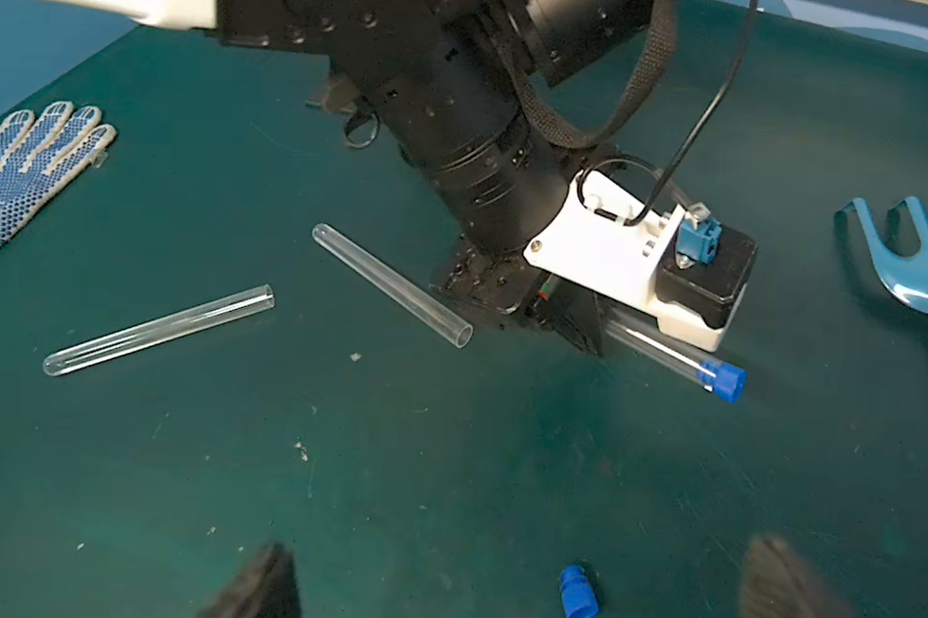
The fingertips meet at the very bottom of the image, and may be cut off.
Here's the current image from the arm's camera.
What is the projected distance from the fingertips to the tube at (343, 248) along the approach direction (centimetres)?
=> 35.3
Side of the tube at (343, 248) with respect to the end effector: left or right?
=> left
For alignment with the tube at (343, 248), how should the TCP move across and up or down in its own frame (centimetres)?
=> 12.4 left and 14.0 down
